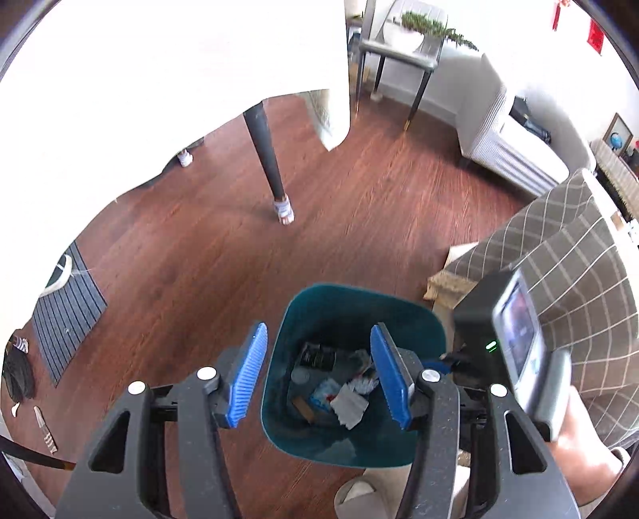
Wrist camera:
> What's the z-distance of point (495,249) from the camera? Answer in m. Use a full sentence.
The camera is separated from point (495,249) by 0.386 m.
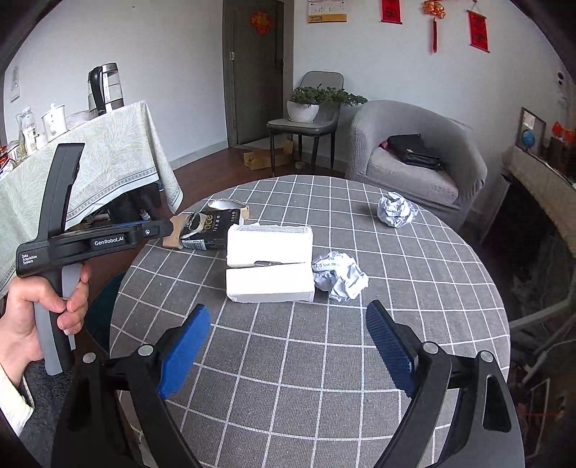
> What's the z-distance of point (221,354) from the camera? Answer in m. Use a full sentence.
The camera is separated from point (221,354) by 0.161 m.
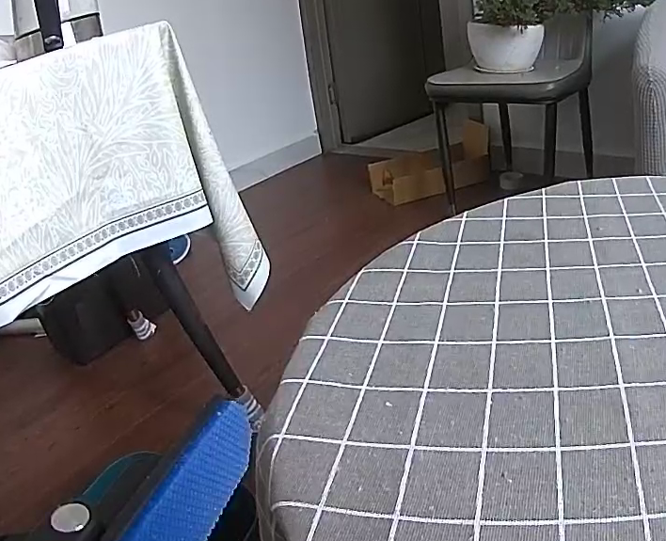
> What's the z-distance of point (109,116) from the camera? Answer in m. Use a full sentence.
The camera is separated from point (109,116) by 0.702 m.
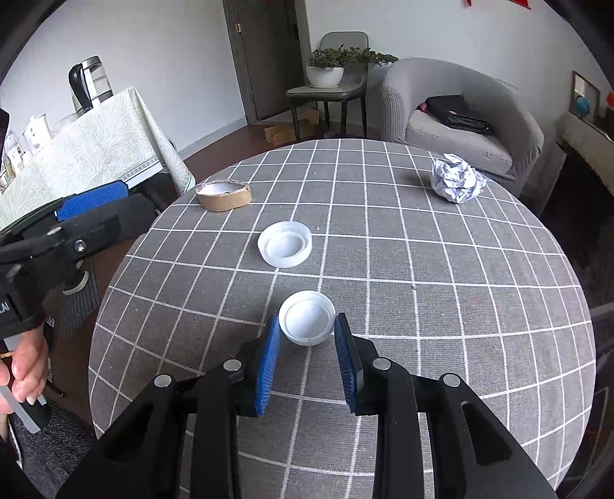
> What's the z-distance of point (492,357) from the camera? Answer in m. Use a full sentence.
The camera is separated from point (492,357) by 0.105 m.
